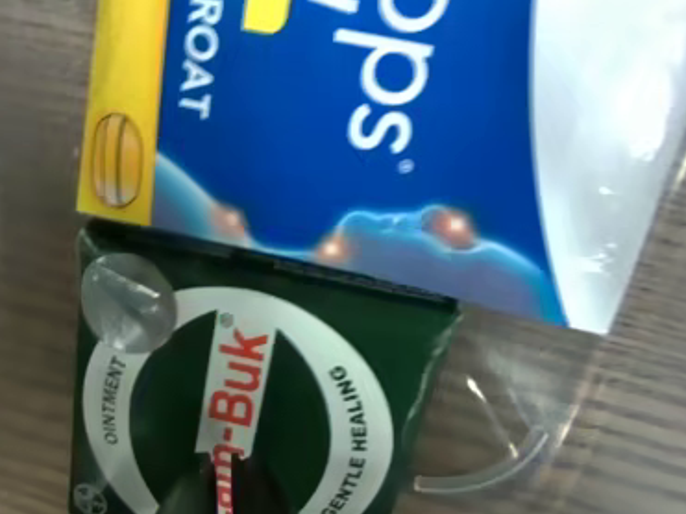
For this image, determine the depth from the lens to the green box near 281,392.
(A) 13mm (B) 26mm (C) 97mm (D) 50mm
(C) 97mm
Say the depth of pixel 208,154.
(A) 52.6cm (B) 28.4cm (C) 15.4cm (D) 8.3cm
(D) 8.3cm
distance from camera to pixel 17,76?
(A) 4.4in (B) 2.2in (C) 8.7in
(A) 4.4in
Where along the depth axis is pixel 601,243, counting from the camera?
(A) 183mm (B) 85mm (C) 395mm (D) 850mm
(B) 85mm
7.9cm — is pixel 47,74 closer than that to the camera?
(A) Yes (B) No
(B) No
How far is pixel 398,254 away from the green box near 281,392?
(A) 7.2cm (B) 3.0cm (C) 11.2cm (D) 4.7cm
(B) 3.0cm
